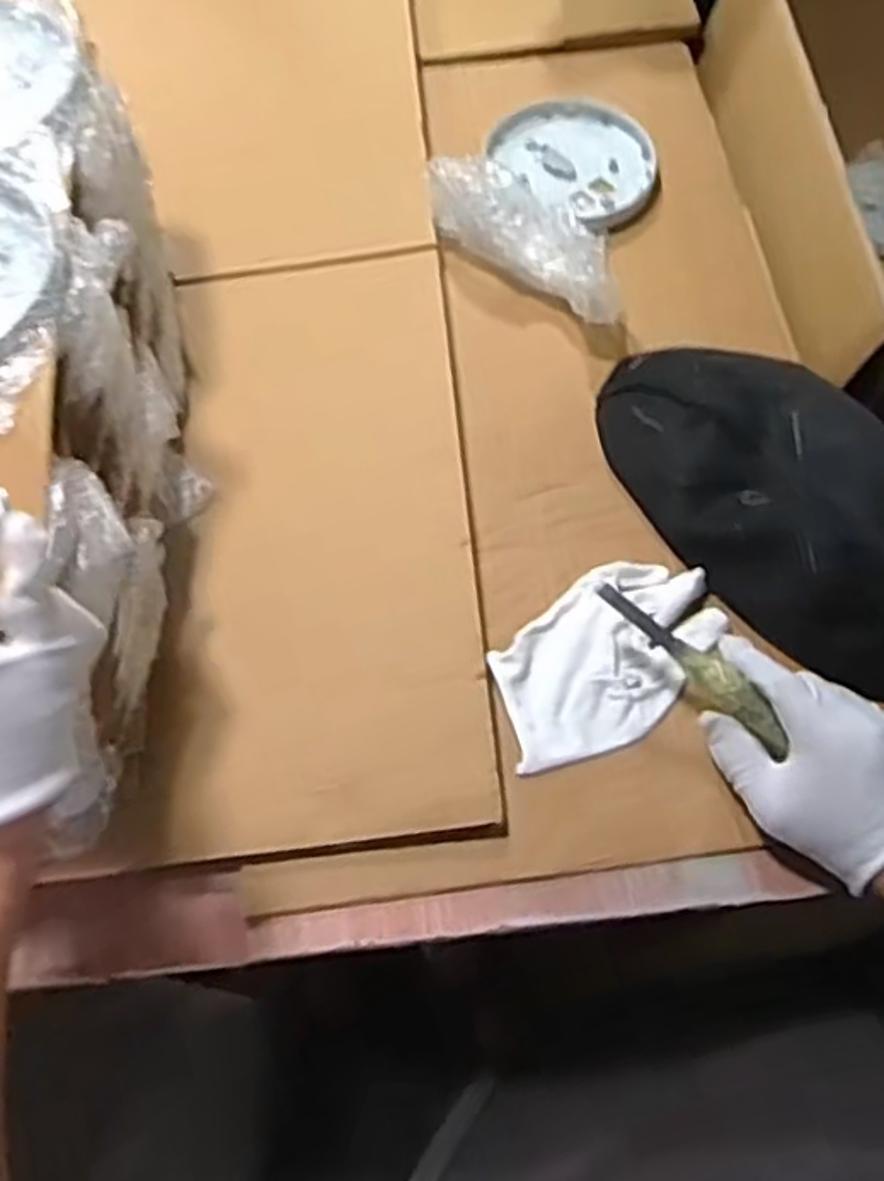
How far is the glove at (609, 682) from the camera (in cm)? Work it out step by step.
Edges: (518, 775), (716, 608)
Real span ≈ 15.8 cm
Span in pixels = √((716 − 518)² + (775 − 608)²) = 259 px
Focal length ≈ 960 px
Depth = focal length × real span ÷ span in pixels = 960 × 15.8 ÷ 259 = 58.6 cm
